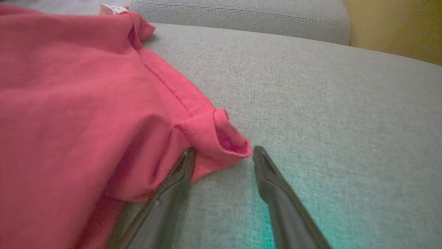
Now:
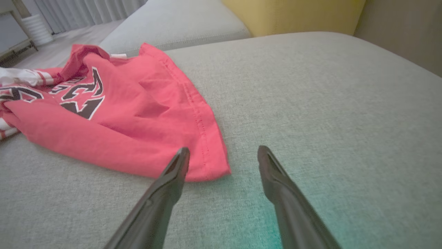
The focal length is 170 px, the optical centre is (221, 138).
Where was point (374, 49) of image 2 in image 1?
out of view
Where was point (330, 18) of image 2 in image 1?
out of view
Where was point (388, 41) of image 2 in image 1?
out of view
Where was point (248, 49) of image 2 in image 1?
[382, 97]
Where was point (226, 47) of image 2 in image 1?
[341, 73]
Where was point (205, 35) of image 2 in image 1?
[291, 13]
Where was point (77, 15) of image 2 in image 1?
out of view
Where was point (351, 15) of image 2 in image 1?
out of view
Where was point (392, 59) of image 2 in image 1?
out of view
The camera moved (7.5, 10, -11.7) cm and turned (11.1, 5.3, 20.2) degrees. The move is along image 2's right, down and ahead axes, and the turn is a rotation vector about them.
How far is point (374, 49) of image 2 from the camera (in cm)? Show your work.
Match in image 1: out of view, so can't triangulate
Estimated depth ≈ 28.3 cm
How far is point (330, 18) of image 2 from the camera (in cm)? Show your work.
Match in image 1: out of view, so can't triangulate
Estimated depth ≈ 48.4 cm
